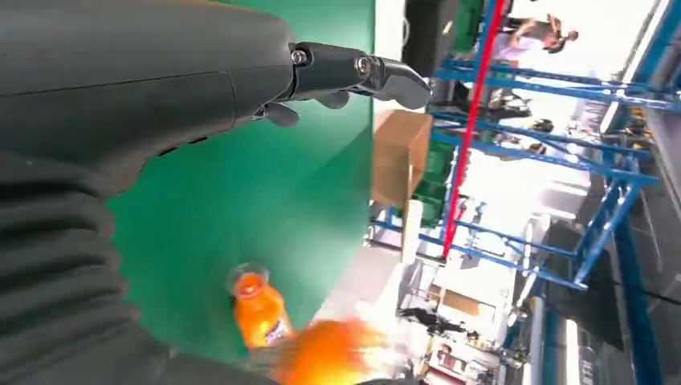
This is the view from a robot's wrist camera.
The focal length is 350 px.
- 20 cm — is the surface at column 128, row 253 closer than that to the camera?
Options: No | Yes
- No
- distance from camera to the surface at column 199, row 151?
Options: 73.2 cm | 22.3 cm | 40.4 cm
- 40.4 cm
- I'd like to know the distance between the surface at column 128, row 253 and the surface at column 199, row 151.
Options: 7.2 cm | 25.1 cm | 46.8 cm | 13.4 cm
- 13.4 cm
